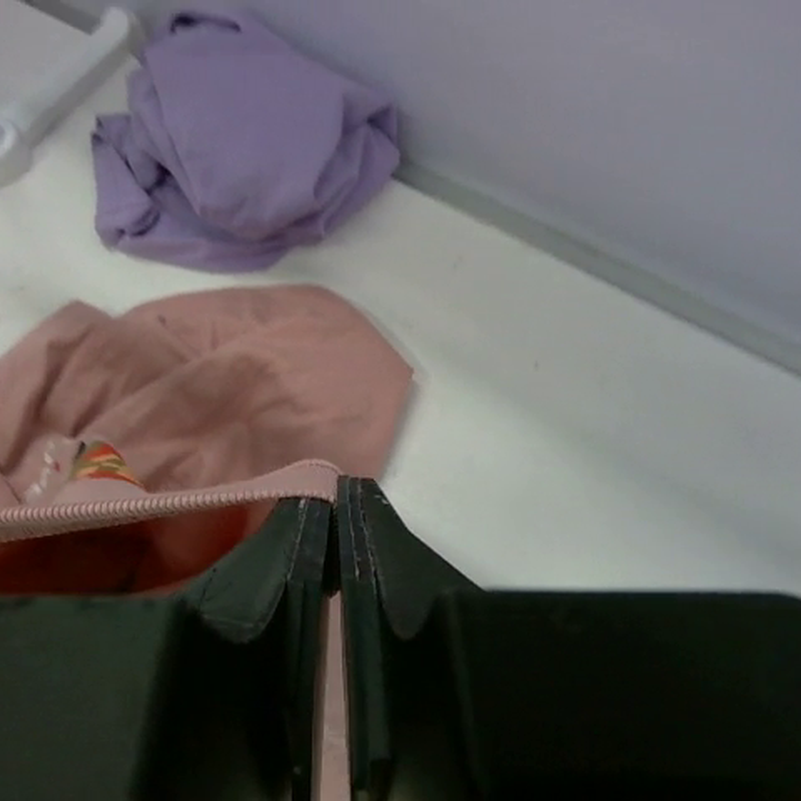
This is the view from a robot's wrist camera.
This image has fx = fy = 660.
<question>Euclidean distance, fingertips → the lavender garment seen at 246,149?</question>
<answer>about 14.9 inches</answer>
